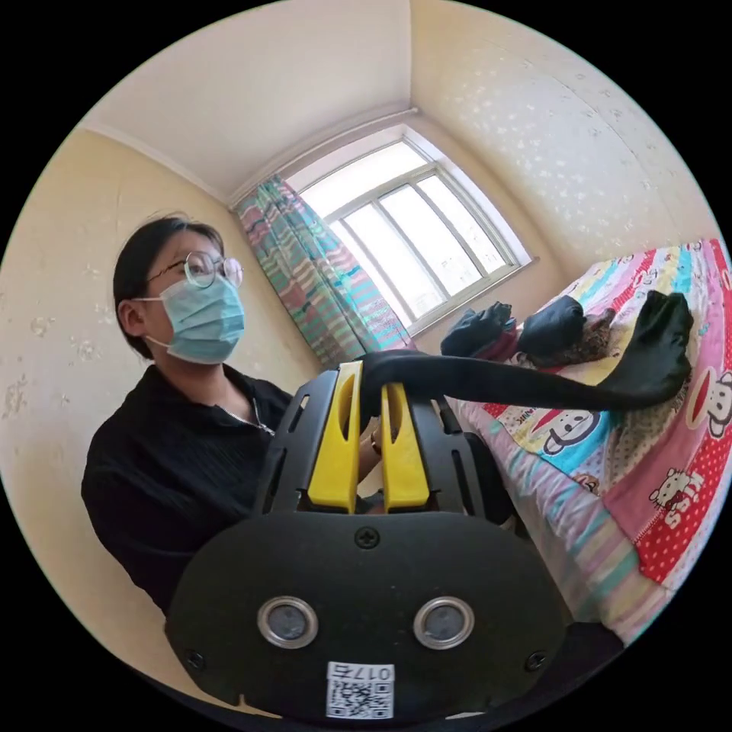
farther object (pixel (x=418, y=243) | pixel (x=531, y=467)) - Pixel (x=418, y=243).
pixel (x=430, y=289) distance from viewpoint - 1.74 m.
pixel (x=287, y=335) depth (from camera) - 1.44 m.
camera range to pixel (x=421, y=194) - 1.57 m.
